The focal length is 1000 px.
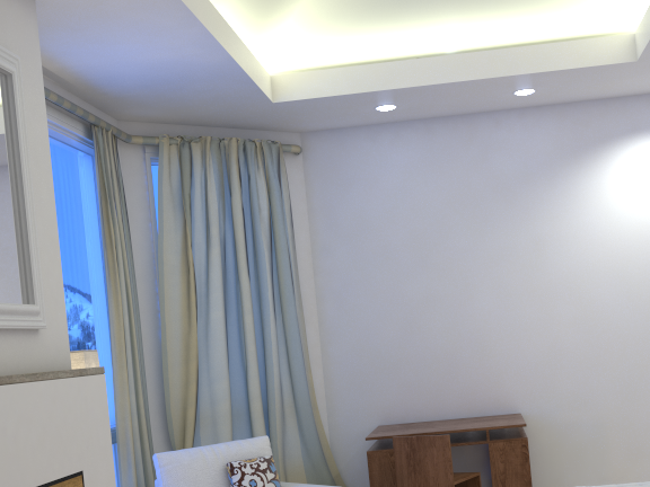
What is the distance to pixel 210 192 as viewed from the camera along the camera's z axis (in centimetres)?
593

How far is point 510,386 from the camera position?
615 cm

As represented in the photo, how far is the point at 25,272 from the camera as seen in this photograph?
3.46 meters

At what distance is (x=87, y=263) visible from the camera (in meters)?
5.29

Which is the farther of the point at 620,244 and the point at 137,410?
the point at 620,244

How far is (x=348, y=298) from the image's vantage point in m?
6.36

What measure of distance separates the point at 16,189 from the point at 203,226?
2.45 m

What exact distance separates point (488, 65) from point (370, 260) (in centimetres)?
149

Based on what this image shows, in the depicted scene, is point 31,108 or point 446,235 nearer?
point 31,108

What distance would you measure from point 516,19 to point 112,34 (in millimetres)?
2270

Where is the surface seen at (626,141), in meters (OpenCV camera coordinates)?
(1.87, -0.64, 6.18)

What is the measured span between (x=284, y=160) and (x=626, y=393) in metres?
2.59

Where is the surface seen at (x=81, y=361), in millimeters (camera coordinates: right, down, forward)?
(-938, 459, 3922)

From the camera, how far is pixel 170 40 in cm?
446

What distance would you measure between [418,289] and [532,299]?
2.36ft

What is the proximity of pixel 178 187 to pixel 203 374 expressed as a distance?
1.08 meters

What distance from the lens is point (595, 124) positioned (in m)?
6.22

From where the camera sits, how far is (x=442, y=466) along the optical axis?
16.8ft

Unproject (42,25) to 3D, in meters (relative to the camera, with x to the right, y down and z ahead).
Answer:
(-1.11, -0.85, 4.16)

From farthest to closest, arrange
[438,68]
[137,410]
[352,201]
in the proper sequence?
[352,201] > [438,68] > [137,410]

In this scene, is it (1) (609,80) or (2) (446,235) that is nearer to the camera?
(1) (609,80)

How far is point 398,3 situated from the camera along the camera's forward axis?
214 inches

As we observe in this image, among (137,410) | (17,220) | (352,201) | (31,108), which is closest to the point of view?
(17,220)
